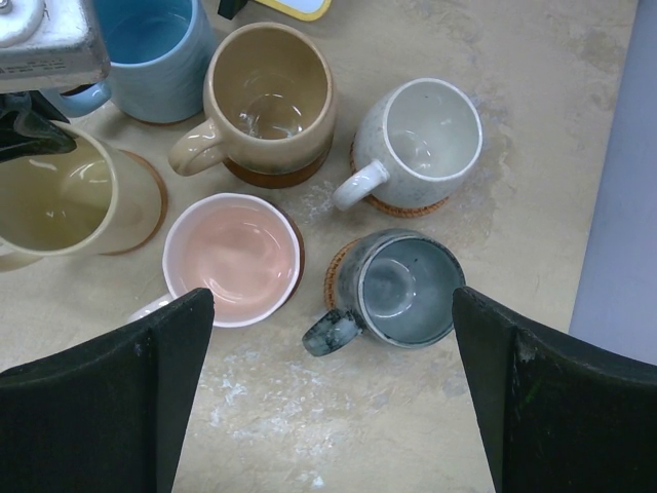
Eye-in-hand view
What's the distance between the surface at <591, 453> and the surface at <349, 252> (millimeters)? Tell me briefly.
Looks like 254 mm.
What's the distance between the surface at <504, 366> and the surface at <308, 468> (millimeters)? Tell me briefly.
Looks like 308 mm.
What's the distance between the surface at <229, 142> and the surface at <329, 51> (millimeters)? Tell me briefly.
Looks like 167 mm.
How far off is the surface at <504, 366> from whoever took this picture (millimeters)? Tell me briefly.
Around 105 mm.
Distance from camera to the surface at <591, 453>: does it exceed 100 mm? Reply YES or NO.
NO
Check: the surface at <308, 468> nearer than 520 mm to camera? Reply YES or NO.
YES
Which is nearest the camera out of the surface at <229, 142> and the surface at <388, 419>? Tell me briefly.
The surface at <229, 142>, it seems.
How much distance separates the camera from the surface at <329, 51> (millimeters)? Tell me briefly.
382 mm.
